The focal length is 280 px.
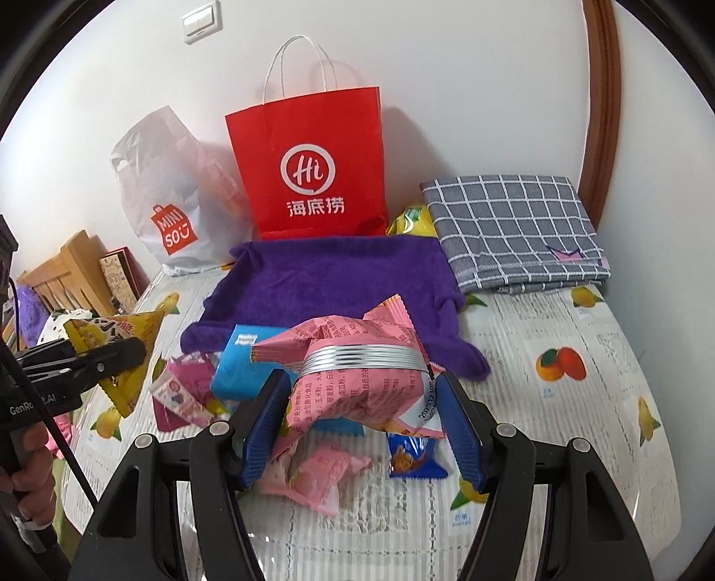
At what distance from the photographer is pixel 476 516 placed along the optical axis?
0.575 ft

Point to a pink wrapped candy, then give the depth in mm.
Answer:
[317,477], 201 mm

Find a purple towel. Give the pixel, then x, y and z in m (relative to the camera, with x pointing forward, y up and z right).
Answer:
(331, 286), at (0.407, 0.026, -0.046)

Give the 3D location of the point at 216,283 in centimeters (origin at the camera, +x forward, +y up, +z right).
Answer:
(44.3, 3.7, -26.2)

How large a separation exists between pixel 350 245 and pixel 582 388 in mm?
402

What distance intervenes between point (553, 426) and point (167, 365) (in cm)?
42.8

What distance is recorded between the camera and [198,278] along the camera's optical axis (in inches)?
18.32

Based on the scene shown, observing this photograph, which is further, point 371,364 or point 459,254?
point 459,254

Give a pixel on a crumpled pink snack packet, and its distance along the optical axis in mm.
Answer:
[357, 379], 93 mm

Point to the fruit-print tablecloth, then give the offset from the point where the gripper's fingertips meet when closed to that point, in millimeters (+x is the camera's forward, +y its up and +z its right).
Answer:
(581, 403), offset (102, -79, 255)

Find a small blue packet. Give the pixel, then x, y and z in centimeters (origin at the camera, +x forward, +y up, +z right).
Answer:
(414, 456), at (21.7, -13.5, 4.7)

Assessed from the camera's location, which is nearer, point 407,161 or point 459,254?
point 459,254

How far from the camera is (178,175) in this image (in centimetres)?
32.9

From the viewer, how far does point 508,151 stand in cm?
42.1

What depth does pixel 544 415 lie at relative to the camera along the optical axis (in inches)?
9.21

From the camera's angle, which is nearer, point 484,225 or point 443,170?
point 484,225

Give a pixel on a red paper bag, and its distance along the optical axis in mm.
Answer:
[312,165], 364 mm

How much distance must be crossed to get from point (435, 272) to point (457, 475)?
0.866ft

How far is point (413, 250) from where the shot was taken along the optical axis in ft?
1.38

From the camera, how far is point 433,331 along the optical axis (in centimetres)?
31.1

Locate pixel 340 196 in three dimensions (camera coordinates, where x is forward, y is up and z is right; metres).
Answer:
(0.402, 0.166, -0.034)

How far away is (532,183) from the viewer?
421 mm

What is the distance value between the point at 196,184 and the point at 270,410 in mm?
428
